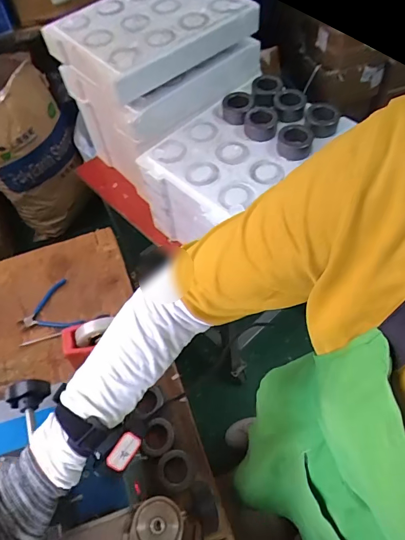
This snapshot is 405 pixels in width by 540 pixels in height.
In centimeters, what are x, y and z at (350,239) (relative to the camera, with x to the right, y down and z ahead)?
(9.6, -2.0, 26.2)

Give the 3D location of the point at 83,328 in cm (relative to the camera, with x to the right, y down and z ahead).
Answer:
(-23.5, 11.5, 80.4)

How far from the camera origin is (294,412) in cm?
52.9

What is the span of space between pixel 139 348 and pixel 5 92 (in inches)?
49.94

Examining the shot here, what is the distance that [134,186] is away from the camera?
111.7 centimetres

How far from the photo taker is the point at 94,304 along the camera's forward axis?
0.948 meters

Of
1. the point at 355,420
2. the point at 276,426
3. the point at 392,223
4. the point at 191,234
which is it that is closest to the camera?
the point at 392,223

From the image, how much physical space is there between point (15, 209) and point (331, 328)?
1.729m

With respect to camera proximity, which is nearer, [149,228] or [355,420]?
[355,420]

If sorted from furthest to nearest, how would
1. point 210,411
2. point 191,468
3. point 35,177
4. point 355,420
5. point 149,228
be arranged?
point 35,177 → point 210,411 → point 149,228 → point 191,468 → point 355,420

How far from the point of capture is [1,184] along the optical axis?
1585 mm

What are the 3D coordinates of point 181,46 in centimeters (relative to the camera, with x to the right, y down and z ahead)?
(-4.5, -48.2, 87.8)

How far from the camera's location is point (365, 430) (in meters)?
0.310

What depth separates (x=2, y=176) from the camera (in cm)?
153.3

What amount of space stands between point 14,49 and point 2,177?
45.6cm

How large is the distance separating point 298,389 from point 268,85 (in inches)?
26.40

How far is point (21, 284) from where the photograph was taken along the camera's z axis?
100.0 cm

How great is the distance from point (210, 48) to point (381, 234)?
840mm

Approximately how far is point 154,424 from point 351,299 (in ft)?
2.011

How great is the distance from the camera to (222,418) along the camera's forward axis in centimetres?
143.7

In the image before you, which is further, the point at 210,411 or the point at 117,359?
the point at 210,411

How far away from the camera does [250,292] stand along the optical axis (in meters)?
0.340
